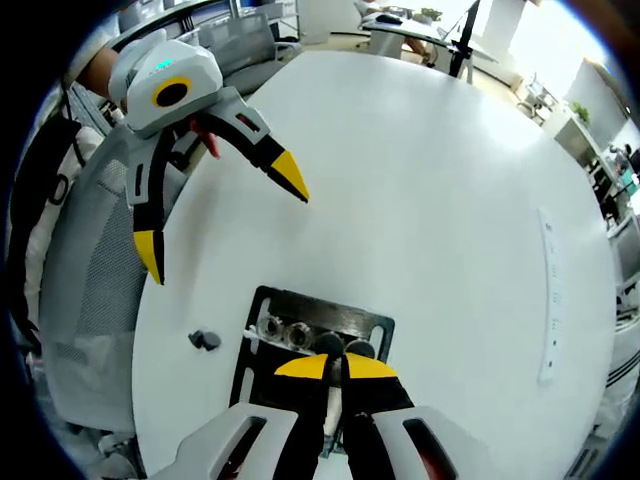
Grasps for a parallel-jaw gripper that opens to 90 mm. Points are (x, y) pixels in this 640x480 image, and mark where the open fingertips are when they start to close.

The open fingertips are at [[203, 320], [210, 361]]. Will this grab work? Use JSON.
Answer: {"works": true}

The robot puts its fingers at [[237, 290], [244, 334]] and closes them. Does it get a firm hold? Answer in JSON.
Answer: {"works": false, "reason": "misses"}

